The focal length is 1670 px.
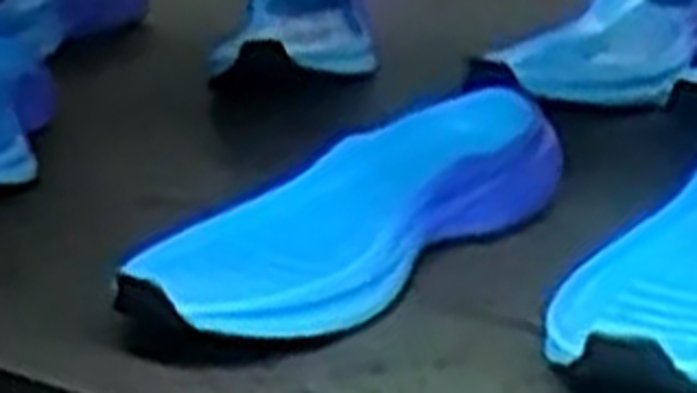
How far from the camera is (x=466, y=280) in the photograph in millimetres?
701

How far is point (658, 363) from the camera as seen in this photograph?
0.52 metres

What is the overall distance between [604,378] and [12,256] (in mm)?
315

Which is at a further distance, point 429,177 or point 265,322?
point 429,177

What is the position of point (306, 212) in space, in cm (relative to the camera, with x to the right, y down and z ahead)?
(-1.8, 0.7, 71.4)

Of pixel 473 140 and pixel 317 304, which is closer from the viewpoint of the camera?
pixel 317 304

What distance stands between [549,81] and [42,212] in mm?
279

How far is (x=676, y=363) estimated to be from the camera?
515 mm

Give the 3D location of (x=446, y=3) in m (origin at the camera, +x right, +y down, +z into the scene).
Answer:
(0.076, -0.149, 1.294)

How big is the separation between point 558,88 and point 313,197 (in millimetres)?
218

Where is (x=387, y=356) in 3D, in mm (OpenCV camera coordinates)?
(14, 58, 609)

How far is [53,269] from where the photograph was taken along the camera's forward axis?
730 millimetres

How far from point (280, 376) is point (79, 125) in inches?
16.71

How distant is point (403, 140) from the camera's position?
2.421ft

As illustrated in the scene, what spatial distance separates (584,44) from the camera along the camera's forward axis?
96.1 centimetres

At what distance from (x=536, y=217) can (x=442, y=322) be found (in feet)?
0.39

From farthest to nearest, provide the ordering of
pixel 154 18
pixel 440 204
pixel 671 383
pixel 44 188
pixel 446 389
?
pixel 154 18
pixel 44 188
pixel 440 204
pixel 446 389
pixel 671 383

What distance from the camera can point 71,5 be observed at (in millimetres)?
1215

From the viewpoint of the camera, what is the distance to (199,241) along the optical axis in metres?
0.68

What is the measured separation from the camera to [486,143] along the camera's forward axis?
723 millimetres

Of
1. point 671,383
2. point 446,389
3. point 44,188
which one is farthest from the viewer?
point 44,188

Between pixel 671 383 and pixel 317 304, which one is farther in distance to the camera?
pixel 317 304

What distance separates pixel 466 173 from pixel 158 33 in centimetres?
54.7
